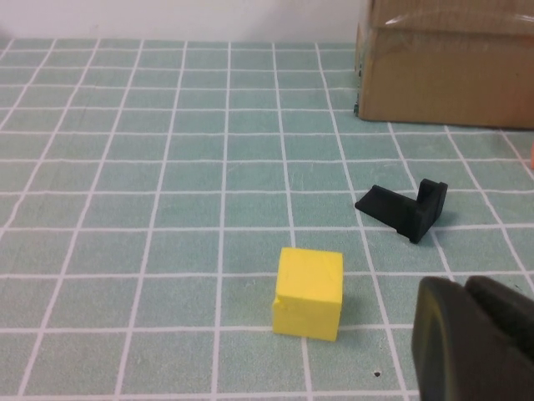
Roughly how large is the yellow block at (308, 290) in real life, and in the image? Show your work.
True size ≈ 4.8 cm
Edge pixels: (302, 337), (315, 250)
Size in the image = √((315 − 302)² + (337 − 250)²) = 88 px
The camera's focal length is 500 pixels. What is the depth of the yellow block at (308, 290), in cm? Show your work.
Distance = focal length × true size / size in the image = 500 × 4.8 / 88 = 27.3 cm
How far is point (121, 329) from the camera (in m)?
0.284
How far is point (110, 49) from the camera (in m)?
0.556
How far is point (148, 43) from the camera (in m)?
0.570
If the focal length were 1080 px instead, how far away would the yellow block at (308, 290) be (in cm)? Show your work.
Distance = focal length × true size / size in the image = 1080 × 4.8 / 88 = 58.9 cm
